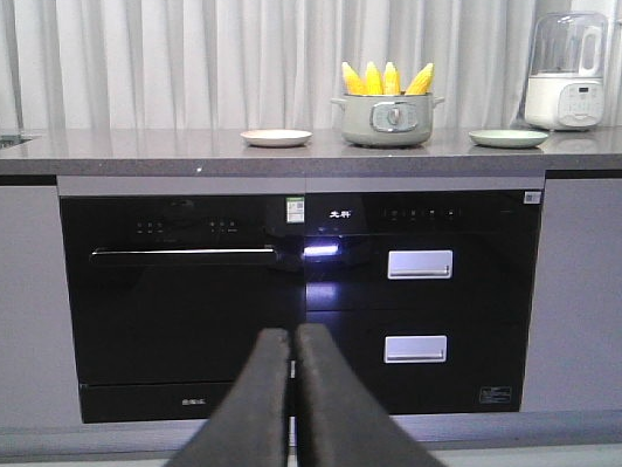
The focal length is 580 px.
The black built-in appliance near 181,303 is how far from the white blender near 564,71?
about 137.4 centimeters

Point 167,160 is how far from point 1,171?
about 38.0 centimeters

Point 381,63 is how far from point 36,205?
about 115.1 centimeters

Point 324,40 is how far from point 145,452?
about 135.4 centimeters

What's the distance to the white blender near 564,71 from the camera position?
about 185.7 centimeters

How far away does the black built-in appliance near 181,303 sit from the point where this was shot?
about 144.7 centimeters

